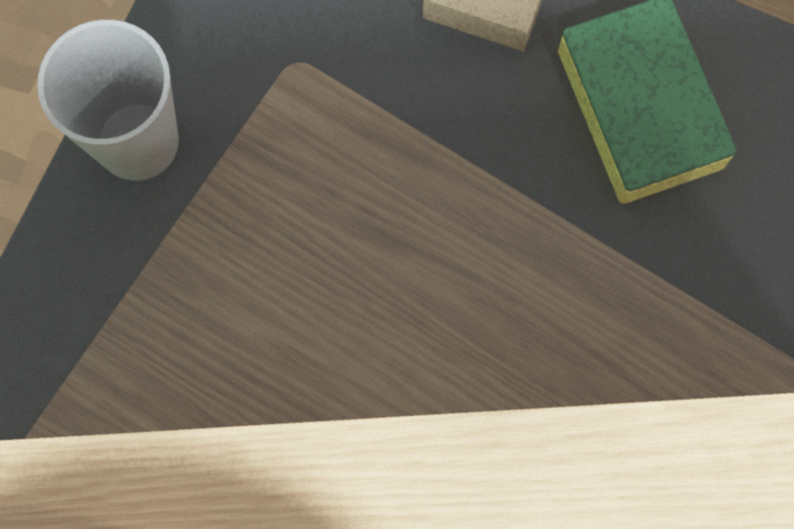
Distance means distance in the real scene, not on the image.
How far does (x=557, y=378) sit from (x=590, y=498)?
16.65 inches

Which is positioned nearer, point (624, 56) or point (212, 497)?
point (212, 497)

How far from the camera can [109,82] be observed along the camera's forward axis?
0.85m

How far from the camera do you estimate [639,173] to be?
33.30 inches

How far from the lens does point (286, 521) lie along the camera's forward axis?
42.7 cm

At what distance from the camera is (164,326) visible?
33.78 inches

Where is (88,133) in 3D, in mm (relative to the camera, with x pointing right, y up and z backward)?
(-182, 77, -858)

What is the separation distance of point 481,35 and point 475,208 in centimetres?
11.0

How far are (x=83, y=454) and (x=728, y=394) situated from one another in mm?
504

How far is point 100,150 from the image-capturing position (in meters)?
0.80

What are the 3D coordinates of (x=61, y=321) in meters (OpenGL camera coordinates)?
(-0.198, -0.033, -0.860)

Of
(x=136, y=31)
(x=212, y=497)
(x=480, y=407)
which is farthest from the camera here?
(x=480, y=407)

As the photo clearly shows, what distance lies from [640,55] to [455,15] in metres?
0.11

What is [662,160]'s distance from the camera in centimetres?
84.8

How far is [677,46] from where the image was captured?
0.86 metres

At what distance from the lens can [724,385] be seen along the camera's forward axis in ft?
2.78
